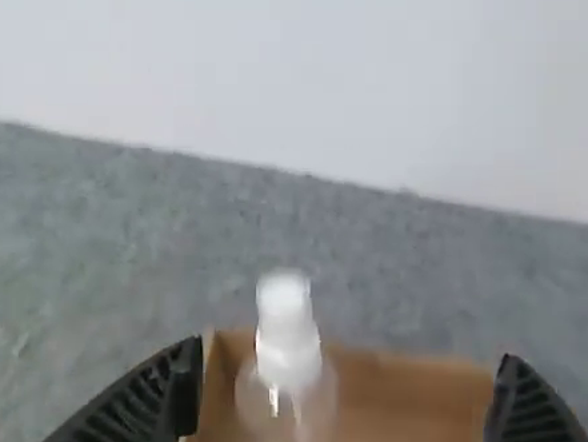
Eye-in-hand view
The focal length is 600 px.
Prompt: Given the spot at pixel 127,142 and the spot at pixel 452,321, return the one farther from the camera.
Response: The spot at pixel 127,142.

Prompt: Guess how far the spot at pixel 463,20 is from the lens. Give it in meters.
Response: About 0.34 m.

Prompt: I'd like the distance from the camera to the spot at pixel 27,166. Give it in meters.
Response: About 0.44 m.

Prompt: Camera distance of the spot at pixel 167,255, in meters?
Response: About 0.39 m.

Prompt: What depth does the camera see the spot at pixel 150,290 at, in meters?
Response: About 0.37 m.

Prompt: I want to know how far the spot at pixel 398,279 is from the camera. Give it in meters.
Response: About 0.38 m.

